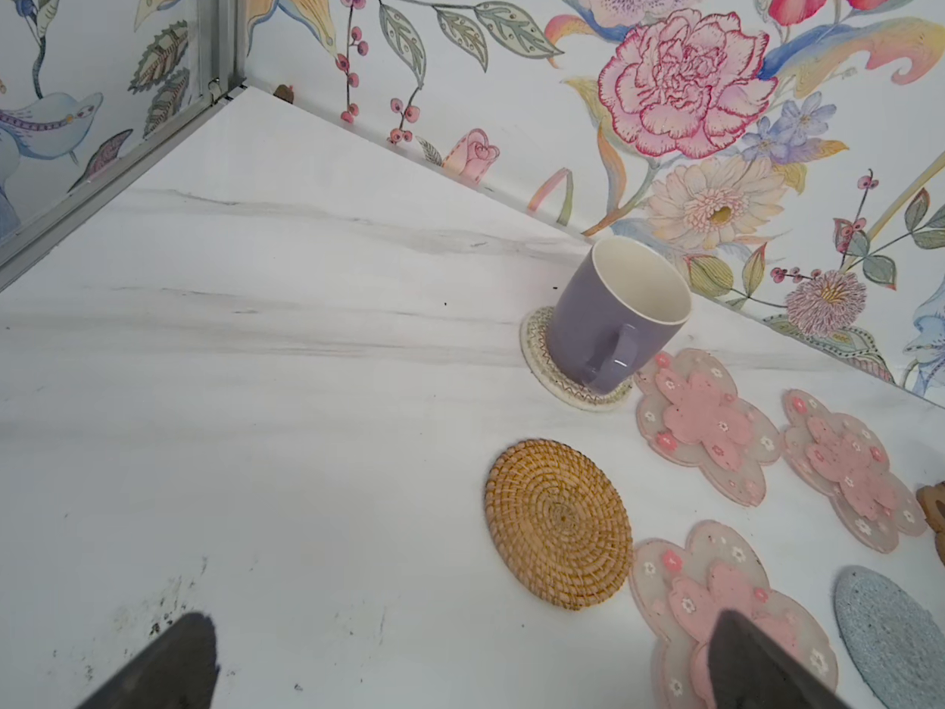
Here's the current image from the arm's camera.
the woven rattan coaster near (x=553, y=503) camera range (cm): 34.5
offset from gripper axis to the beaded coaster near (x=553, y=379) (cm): right: 7.8, down: 11.5
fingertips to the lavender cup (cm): 28.9
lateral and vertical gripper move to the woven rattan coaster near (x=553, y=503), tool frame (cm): right: 6.5, down: 15.1
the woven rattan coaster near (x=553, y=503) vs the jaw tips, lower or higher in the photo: higher
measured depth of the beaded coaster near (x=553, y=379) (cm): 41.4
